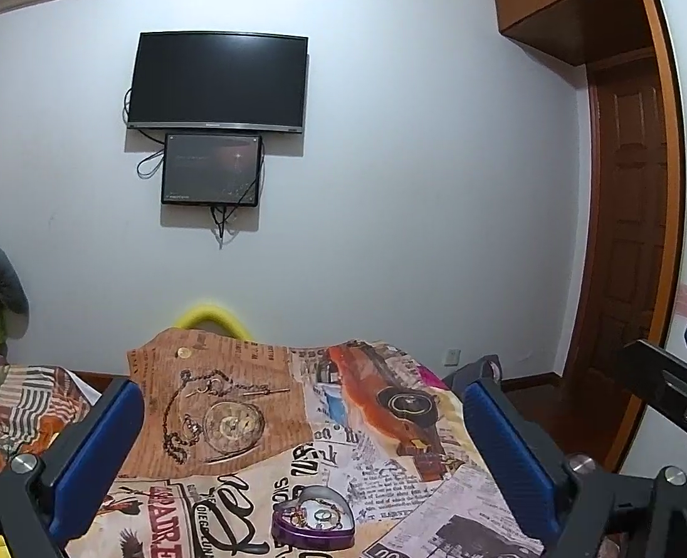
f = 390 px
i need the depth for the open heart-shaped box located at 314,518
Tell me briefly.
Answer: It's roughly 0.42 m from the lens.
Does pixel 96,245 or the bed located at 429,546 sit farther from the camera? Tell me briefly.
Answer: Pixel 96,245, I'd say.
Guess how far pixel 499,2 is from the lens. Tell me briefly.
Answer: It's about 1.61 m away.
